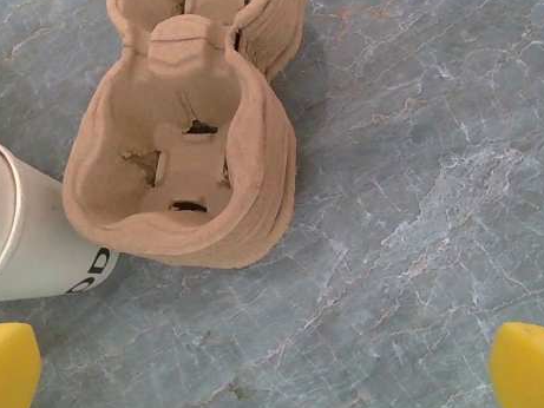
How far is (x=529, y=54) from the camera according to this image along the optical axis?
28.1 cm

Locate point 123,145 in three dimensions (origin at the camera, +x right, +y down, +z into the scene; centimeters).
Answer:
(-7.9, -3.1, 24.1)

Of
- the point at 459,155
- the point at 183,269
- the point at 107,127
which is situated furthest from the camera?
the point at 183,269

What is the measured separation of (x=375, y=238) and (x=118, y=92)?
0.169m

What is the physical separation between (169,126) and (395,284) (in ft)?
0.523

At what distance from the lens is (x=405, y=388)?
0.259 metres

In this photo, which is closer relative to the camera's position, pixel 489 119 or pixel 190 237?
pixel 190 237

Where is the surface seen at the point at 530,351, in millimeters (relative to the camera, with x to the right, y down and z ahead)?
(46, 26, 84)

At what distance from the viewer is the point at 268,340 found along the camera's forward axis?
0.927 ft

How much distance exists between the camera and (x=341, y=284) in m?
0.279

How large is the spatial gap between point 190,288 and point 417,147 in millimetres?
169

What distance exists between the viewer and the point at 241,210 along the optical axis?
19.6 centimetres

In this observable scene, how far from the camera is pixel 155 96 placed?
0.247 m

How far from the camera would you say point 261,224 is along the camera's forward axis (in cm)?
21.9

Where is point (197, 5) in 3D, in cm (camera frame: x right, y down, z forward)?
(-4.7, -12.7, 28.5)

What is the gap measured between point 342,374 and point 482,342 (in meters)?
0.077

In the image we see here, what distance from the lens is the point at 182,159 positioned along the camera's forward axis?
257 millimetres

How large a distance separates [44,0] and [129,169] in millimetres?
254

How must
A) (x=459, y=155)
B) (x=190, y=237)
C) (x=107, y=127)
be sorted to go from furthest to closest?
(x=459, y=155) > (x=107, y=127) > (x=190, y=237)

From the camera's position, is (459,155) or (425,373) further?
(459,155)

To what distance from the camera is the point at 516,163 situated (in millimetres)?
270

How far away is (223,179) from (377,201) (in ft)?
0.325

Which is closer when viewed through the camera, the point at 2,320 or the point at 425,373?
the point at 425,373
